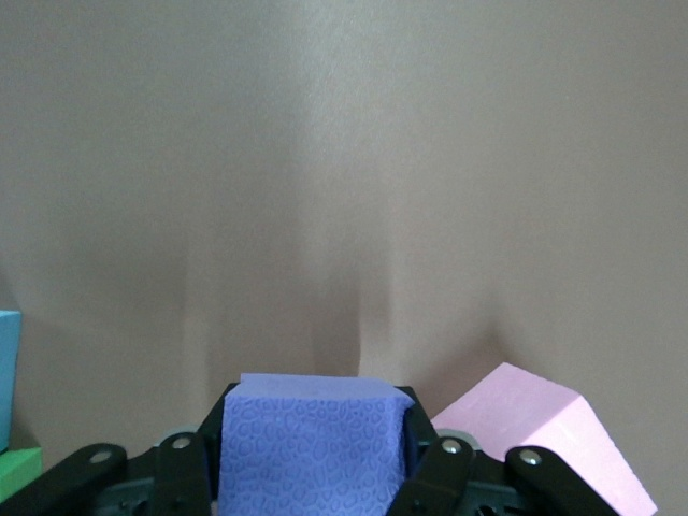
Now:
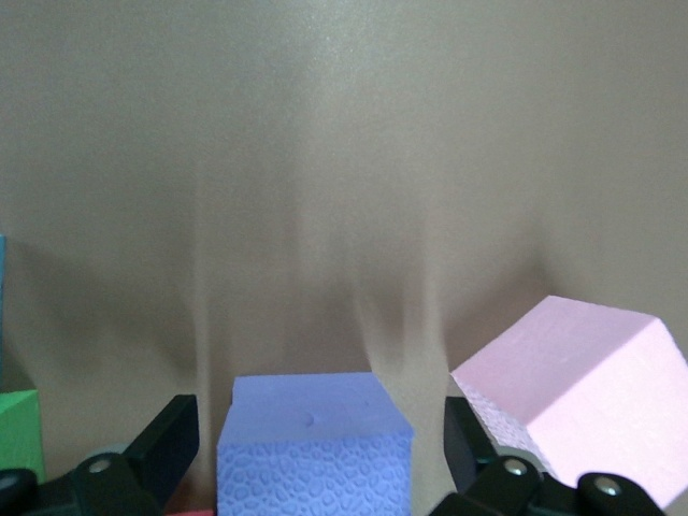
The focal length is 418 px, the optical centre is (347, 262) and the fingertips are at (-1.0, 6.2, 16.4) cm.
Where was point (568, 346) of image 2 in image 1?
[509, 416]
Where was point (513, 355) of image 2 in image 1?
[465, 420]
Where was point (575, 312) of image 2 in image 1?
[521, 382]
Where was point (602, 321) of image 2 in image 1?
[540, 394]
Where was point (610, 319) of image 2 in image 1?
[546, 392]
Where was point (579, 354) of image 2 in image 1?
[517, 424]
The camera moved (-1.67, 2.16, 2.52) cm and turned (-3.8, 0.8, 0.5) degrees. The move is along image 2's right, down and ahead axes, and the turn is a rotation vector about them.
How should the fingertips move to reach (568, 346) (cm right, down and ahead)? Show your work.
Match in image 1: (509, 416)
Lens distortion: small
Corrected for the turn = (509, 416) rotated by (3.8, -0.8, -0.5) degrees = (500, 383)
Disparity in x = 500 - 568 = -68 px
Pixels from centre = 500 - 347 = 153 px
Depth = (focal length * move right - pixels from centre * move ahead) / disparity = (418 * (-1.67) - 153 * 2.52) / (-68) = (-698.06 - 385.56) / (-68) = -1083.62 / (-68) = 15.9 cm
Right of the camera = (x - centre x) * depth / focal length = (568 - 347) * 15.9 / 418 = 8.4 cm
Down from the camera = (y - centre y) * depth / focal length = (346 - 262) * 15.9 / 418 = 3.2 cm
From the fingertips = (right, down, depth) - fingertips = (8.4, 3.2, 15.9) - (-1.0, 6.2, 16.4) = (9.4, -3.0, -0.5) cm
Between the fingers? no
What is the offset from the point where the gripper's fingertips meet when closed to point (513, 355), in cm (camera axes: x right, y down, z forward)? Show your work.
Match in image 1: (465, 420)
Lens distortion: small
Corrected for the turn = (465, 420) rotated by (3.8, -0.8, -0.5) degrees = (457, 388)
Disparity in x = 457 - 513 = -56 px
Pixels from centre = 457 - 347 = 110 px
Depth = (focal length * move right - pixels from centre * move ahead) / disparity = (418 * (-1.67) - 110 * 2.52) / (-56) = (-698.06 - 277.2) / (-56) = -975.26 / (-56) = 17.4 cm
Right of the camera = (x - centre x) * depth / focal length = (513 - 347) * 17.4 / 418 = 6.9 cm
Down from the camera = (y - centre y) * depth / focal length = (355 - 262) * 17.4 / 418 = 3.9 cm
From the fingertips = (right, down, depth) - fingertips = (6.9, 3.9, 17.4) - (-1.0, 6.2, 16.4) = (7.9, -2.3, 1.0) cm
Between the fingers? no
